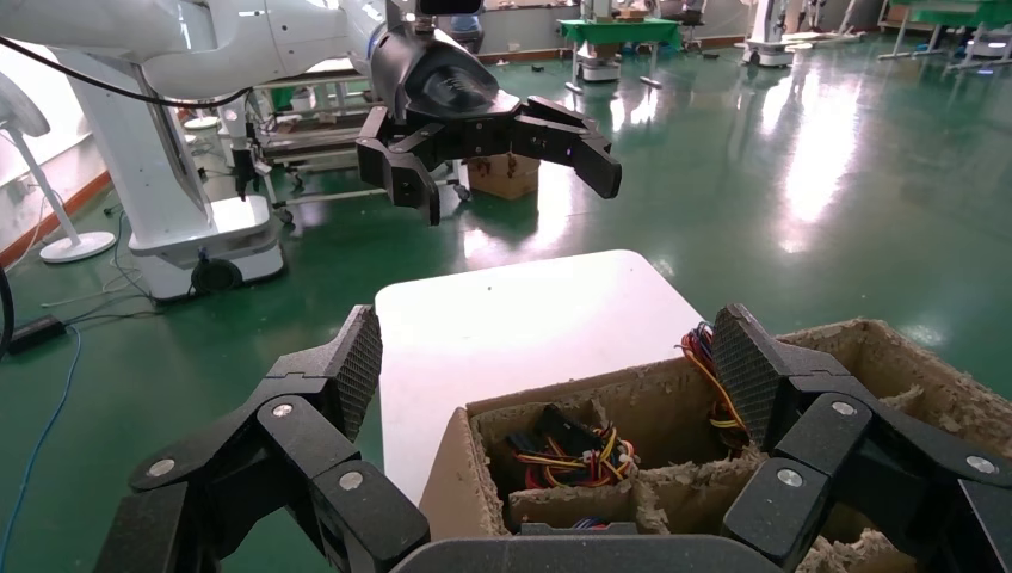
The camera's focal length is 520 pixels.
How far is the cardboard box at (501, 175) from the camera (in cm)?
336.9
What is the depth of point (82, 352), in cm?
211.7
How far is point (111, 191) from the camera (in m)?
3.64
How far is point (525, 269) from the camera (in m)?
1.12
